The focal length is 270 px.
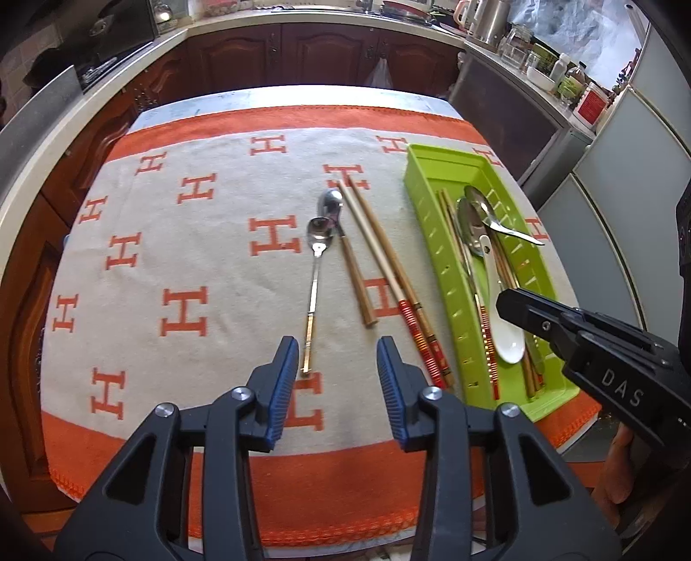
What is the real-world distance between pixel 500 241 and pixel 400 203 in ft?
0.419

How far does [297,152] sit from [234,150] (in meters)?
0.083

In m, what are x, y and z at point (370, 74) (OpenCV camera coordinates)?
(0.129, -0.787, 0.842)

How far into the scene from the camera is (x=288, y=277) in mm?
226

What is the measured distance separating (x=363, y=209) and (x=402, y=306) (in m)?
0.110

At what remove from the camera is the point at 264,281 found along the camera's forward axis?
0.222 m

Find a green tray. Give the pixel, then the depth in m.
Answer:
[436, 241], 0.234 m

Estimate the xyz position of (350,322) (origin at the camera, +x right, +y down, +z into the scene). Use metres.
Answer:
(0.010, 0.041, 0.213)

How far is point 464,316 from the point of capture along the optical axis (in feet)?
0.631

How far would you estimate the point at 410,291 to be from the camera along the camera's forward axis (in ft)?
0.742

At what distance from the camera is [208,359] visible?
18.4 cm

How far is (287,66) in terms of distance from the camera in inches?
30.43

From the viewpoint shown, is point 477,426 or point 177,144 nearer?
point 477,426

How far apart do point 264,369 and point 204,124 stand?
397 mm

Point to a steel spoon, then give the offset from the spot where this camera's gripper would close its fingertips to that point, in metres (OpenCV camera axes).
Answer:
(315, 293), offset (-0.019, -0.016, 0.090)

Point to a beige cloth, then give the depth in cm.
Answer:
[207, 267], 22.1 cm

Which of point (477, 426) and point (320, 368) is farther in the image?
point (320, 368)

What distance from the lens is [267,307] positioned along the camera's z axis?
21.1 cm

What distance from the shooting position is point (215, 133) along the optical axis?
1.044ft

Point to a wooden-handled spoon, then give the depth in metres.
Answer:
(350,263), 0.236 metres

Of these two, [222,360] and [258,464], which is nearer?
[258,464]
